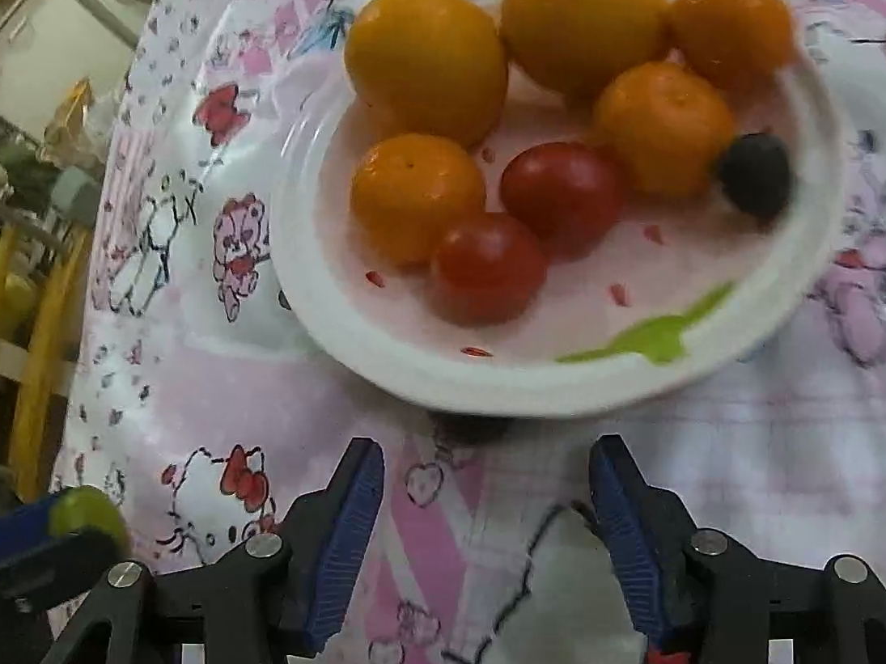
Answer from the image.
Operator: Which border of the frame, right or left, lies nearest the dark blueberry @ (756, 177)?
a. right
b. left
Robot: a. right
Operator: Which side of the red tomato @ (562, 188), right or left, should a spoon go if it must sit between the red tomato @ (562, 188) and the dark blueberry in the picture?
a. left
b. right
Robot: b. right
